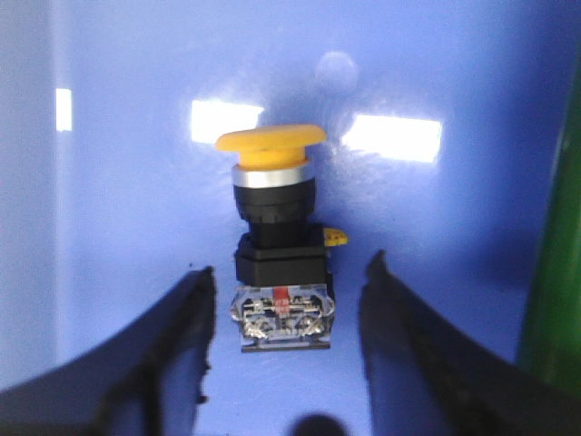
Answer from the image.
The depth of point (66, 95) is 17.3 centimeters.
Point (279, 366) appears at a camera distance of 18.8 centimeters.
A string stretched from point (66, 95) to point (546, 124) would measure 17.9 centimeters.
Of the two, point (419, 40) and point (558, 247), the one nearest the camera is point (558, 247).
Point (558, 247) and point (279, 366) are 11.7 centimeters apart.
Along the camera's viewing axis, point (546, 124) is 16.1 centimeters out.
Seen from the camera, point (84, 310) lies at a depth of 18.9 centimeters.
